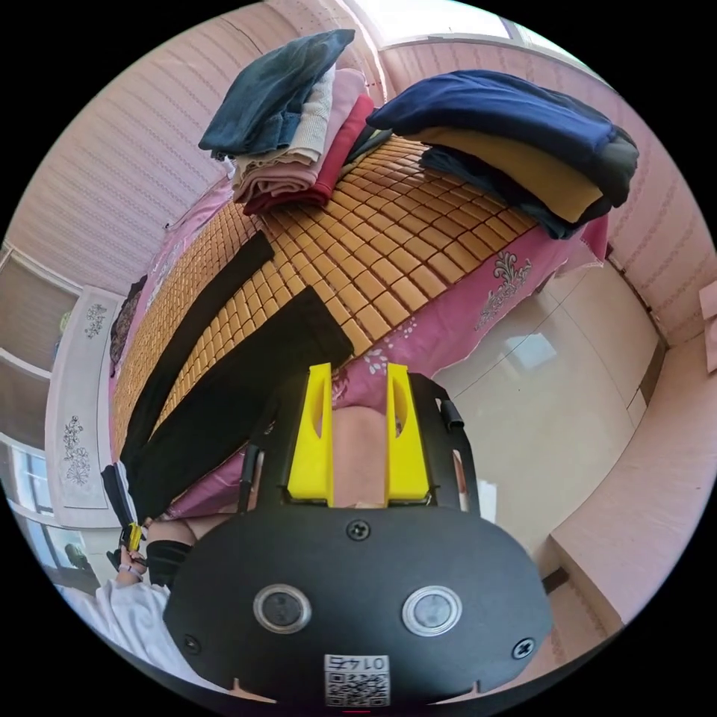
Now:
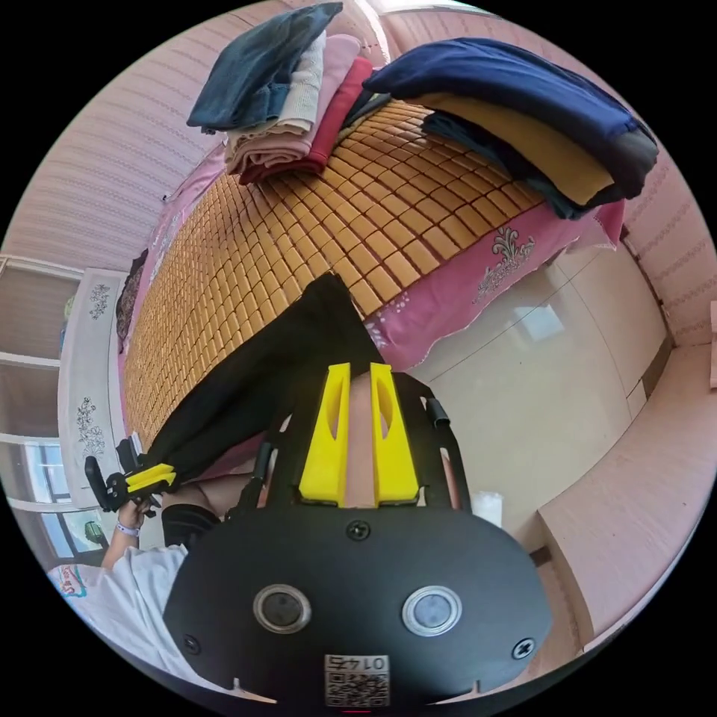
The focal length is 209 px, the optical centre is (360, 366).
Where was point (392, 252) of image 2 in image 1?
[398, 277]
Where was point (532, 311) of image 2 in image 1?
[523, 341]
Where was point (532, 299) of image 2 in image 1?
[524, 328]
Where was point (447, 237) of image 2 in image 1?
[452, 262]
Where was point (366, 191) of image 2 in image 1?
[369, 222]
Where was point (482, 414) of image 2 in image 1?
[484, 446]
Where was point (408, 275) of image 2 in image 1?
[415, 299]
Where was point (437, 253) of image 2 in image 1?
[443, 277]
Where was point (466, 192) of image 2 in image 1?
[466, 220]
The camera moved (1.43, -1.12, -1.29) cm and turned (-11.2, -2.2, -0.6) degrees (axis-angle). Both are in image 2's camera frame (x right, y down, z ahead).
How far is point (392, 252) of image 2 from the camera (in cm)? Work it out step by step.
Same point in image 1: (398, 277)
Lens distortion: too large to triangulate
Depth ≈ 17.8 cm
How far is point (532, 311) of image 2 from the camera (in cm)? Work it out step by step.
Same point in image 1: (523, 341)
Lens distortion: too large to triangulate
Depth ≈ 48.6 cm
